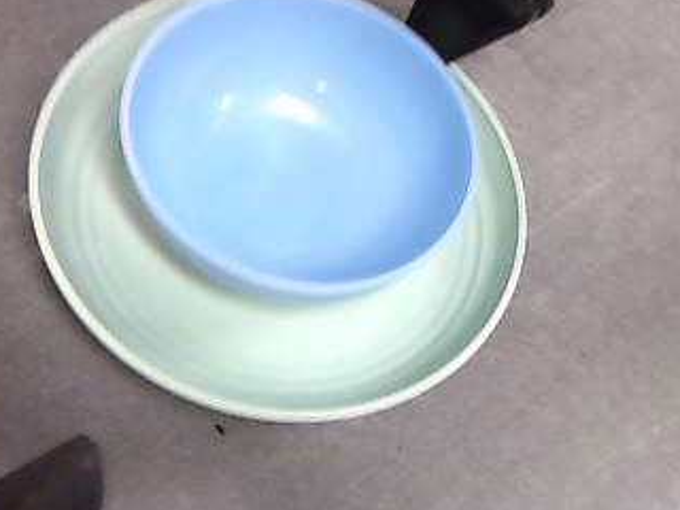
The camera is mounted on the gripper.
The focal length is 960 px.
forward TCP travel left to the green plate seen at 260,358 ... 25 centimeters
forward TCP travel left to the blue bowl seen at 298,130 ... 32 centimeters
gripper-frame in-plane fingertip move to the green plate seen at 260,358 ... 8 centimeters left, 12 centimeters down
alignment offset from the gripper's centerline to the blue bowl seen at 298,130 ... 8 centimeters left, 4 centimeters down
